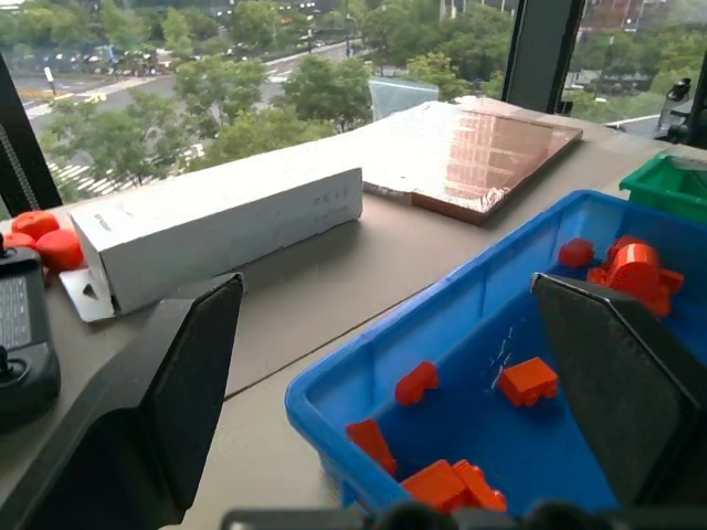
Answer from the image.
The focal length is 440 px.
- What's the z-distance of point (179, 191) from the camera?
- Approx. 382 millimetres.
- What's the z-distance of point (668, 122) from the camera?
- Approx. 986 millimetres.
- What's the z-distance of point (556, 307) from the camera?
- Approx. 94 millimetres.
- What's the z-distance of point (207, 401) from the camera?
- Approx. 79 millimetres.
- What's the z-distance of point (418, 322) from the camera?
- Approx. 260 millimetres.
- What's the z-distance of point (647, 358) from the camera?
- Approx. 66 millimetres.
